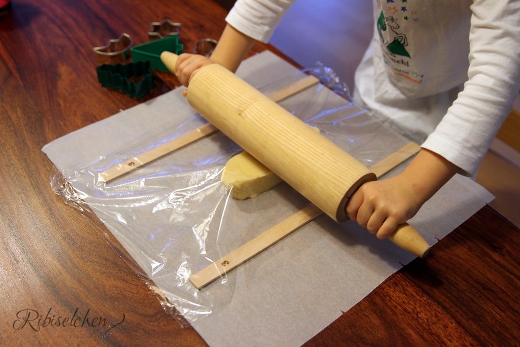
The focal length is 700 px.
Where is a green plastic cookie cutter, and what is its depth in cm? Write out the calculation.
Location: (127, 77)
Endpoints: (97, 74), (153, 82)
Span in pixels = sqrt((153 - 97)^2 + (82 - 74)^2) = 57 px
Physical span: about 8.6 cm
Distance from the camera = focal length * physical span / span in pixels = 700 * 8.6 / 57 = 105.6 cm
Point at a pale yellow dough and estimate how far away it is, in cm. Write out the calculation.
Location: (249, 176)
Endpoints: (223, 182), (319, 131)
Span in pixels = sqrt((319 - 223)^2 + (182 - 131)^2) = 109 px
Physical span: about 14.4 cm
Distance from the camera = focal length * physical span / span in pixels = 700 * 14.4 / 109 = 92.5 cm
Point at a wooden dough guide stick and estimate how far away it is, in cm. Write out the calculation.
Location: (306, 217)
Endpoints: (191, 275), (418, 150)
Span in pixels = sqrt((418 - 191)^2 + (275 - 150)^2) = 259 px
Physical span: about 32.0 cm
Distance from the camera = focal length * physical span / span in pixels = 700 * 32.0 / 259 = 86.5 cm
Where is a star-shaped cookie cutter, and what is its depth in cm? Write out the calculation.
Location: (114, 50)
Endpoints: (95, 60), (132, 41)
Span in pixels = sqrt((132 - 95)^2 + (60 - 41)^2) = 42 px
Physical span: about 6.8 cm
Distance from the camera = focal length * physical span / span in pixels = 700 * 6.8 / 42 = 113.3 cm
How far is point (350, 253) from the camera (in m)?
0.88
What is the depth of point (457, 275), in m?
0.87
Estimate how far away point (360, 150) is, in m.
1.02
